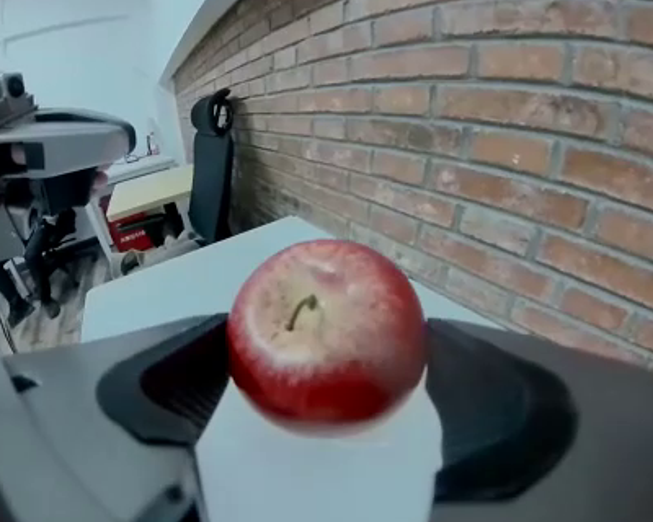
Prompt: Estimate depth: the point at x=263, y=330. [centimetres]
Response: 7.6 centimetres.

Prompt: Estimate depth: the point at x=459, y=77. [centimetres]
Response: 24.9 centimetres.

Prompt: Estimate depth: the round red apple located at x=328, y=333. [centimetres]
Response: 7.1 centimetres.

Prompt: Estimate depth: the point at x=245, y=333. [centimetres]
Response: 7.8 centimetres.

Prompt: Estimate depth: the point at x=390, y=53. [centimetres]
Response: 30.0 centimetres.

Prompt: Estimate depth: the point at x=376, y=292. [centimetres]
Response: 7.9 centimetres.

